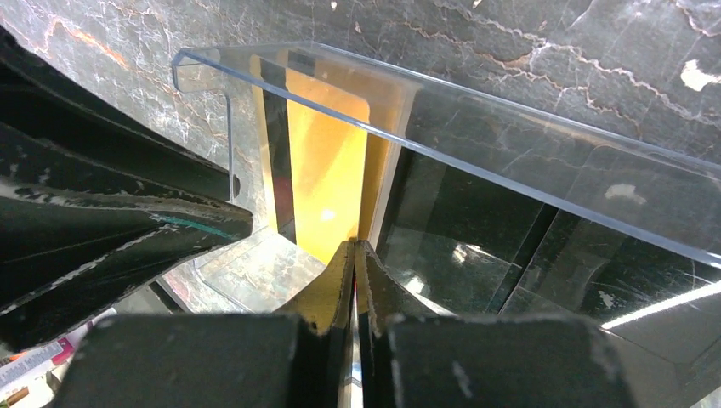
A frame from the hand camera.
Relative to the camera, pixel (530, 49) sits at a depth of 11.5 centimetres.
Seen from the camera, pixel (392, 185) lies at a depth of 15.5 centimetres.
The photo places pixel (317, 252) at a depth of 20.6 centimetres.
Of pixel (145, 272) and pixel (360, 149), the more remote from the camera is pixel (360, 149).
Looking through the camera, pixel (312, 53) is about 14.8 centimetres away.
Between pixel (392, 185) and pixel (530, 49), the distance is 7.0 centimetres.
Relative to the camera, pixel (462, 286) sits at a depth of 16.2 centimetres.
